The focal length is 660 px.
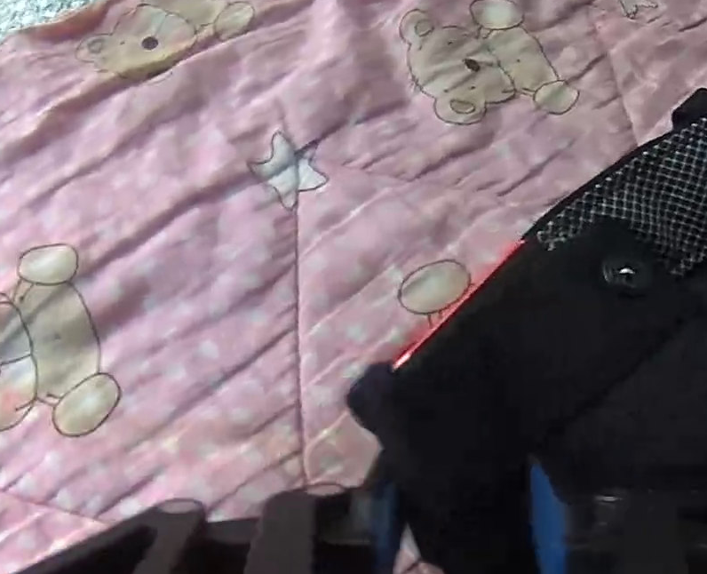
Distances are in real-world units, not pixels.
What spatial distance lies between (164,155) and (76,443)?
0.297 feet

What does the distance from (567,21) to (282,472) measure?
20.3 cm

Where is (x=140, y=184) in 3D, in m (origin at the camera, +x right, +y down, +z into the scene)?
(-0.066, -0.031, 0.192)

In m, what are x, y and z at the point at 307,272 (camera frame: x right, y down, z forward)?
(-0.013, -0.004, 0.183)

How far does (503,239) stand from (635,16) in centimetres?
14.2

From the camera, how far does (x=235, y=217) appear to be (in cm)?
18.9

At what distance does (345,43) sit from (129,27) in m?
0.083

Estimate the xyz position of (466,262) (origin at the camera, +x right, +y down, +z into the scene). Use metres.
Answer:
(0.033, -0.007, 0.188)

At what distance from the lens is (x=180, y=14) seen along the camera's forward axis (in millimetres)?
228

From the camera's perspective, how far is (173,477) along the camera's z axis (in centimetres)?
15.5

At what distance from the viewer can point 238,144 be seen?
202 mm

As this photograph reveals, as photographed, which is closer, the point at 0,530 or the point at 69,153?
the point at 0,530

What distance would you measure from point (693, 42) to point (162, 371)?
0.250 meters

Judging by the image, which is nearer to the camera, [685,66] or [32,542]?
[32,542]

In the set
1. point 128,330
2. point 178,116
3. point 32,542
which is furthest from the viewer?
point 178,116

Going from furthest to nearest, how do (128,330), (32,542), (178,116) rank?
(178,116) > (128,330) > (32,542)

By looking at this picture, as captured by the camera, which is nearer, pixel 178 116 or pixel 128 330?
pixel 128 330

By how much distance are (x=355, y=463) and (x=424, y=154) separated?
0.099 meters

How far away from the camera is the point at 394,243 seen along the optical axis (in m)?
0.189

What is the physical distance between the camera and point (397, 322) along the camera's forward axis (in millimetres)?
178

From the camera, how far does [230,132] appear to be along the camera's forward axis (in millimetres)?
204

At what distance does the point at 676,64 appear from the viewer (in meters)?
0.238

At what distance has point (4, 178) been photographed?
0.191 meters
